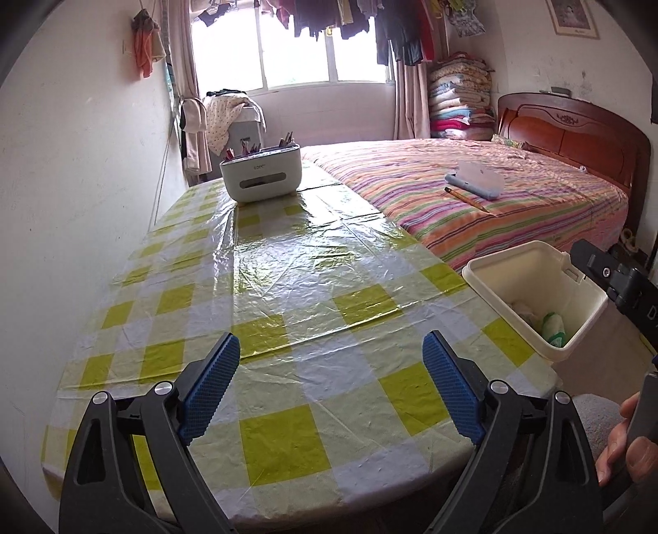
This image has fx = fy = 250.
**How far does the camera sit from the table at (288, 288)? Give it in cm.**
Around 29.7 cm.

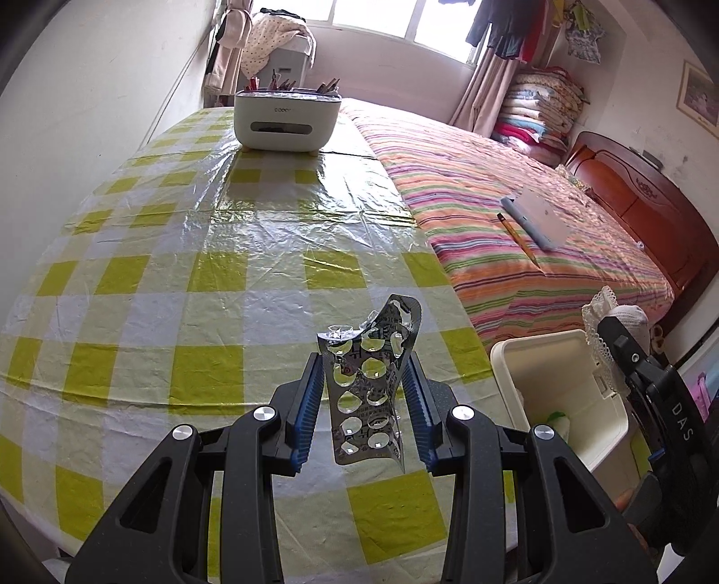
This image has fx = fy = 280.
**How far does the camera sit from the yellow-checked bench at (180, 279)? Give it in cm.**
Around 21.9 cm.

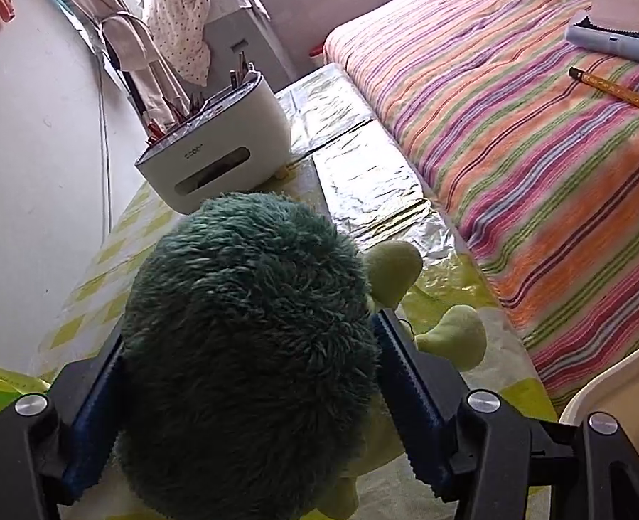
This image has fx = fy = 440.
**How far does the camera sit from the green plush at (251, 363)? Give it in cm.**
Around 8.6 cm.

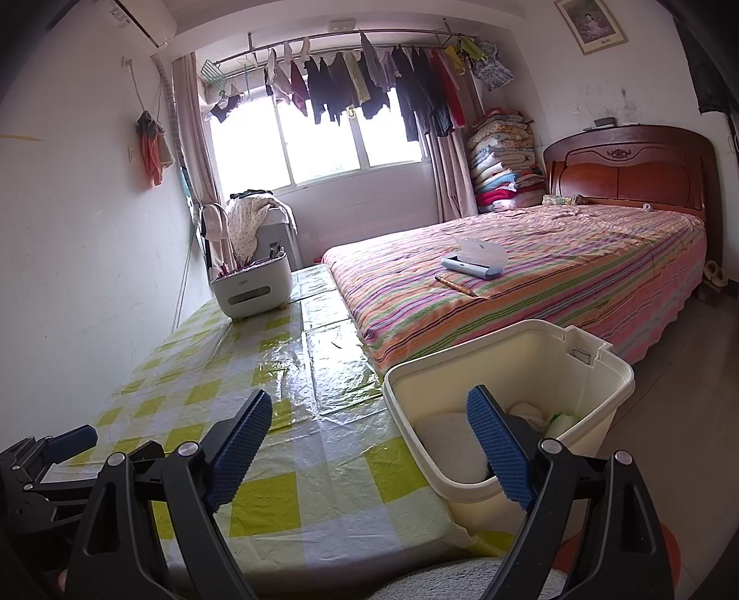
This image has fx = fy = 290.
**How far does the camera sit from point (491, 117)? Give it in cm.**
Around 209.2 cm.

